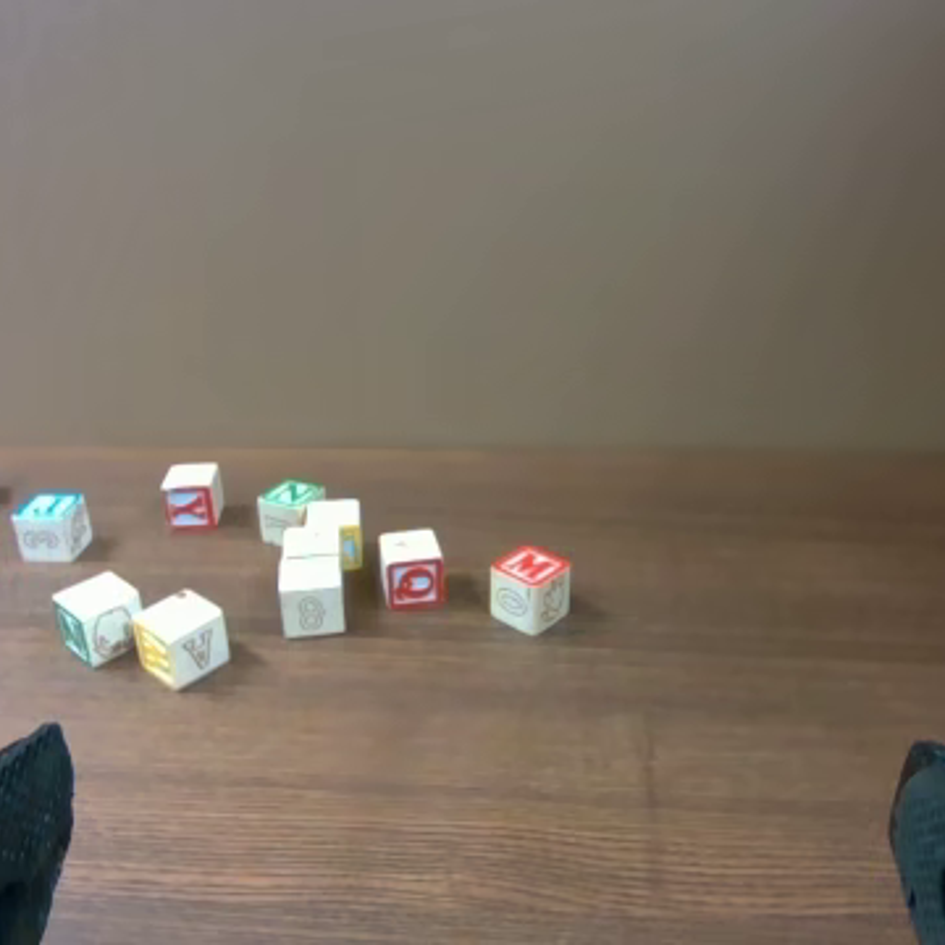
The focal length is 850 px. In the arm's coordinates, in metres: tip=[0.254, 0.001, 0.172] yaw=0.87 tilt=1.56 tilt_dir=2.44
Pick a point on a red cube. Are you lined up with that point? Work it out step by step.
Red cube: at (531, 589)
Spot straight below the gripper: below the image
Error right in the image: about 0.023 m
Error up in the image: about 0.280 m
Image right, in the arm's axes = (cos(yaw), sin(yaw)) = (cos(0.87), sin(0.87)) = (0.645, 0.764)
Image up, in the arm's axes = (-sin(yaw), cos(yaw)) = (-0.764, 0.645)
Move = error right * image right + error up * image up = 0.023 * (0.645, 0.764) + 0.280 * (-0.764, 0.645) = (-0.199, 0.198) m
Goal = tip + move = (0.254, 0.001) + (-0.199, 0.198) = (0.055, 0.199) m
Distance to move = sqrt((-0.199)^2 + 0.198^2) = 0.281 m
Lined up (within 0.02 m)? 0.281 >= 0.02, so no
